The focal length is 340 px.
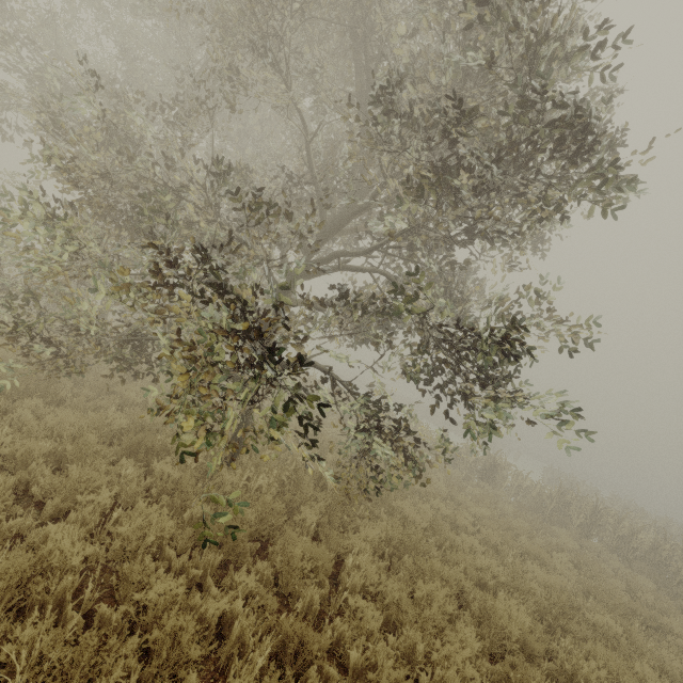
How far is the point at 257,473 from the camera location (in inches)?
248

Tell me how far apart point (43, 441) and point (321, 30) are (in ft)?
31.3

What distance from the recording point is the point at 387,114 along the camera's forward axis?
447 centimetres

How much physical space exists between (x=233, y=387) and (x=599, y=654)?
6.80 m

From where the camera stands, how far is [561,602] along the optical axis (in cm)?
630

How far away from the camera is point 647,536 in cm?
1388

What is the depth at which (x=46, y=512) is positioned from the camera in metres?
4.14

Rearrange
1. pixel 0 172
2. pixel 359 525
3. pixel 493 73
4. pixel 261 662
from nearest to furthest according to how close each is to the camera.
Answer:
pixel 261 662
pixel 493 73
pixel 359 525
pixel 0 172

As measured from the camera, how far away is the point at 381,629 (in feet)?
15.2

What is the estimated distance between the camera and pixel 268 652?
3.32m

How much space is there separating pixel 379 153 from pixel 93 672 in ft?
22.9

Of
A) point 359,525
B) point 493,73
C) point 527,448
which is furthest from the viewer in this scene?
point 527,448

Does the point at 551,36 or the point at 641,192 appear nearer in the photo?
the point at 551,36

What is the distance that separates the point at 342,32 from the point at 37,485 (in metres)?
9.40

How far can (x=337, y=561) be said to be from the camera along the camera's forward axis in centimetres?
588

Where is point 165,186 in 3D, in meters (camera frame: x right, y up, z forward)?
(-3.26, 2.88, 6.34)

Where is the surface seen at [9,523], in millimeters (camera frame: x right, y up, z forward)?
(-3601, -1971, 3699)

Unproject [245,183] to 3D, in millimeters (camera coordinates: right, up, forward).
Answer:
(-2290, 3800, 8188)

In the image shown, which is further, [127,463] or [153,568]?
[127,463]

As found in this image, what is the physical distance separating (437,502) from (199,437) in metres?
8.24

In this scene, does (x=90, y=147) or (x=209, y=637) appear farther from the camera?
(x=90, y=147)

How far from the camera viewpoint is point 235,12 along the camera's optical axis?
246 inches
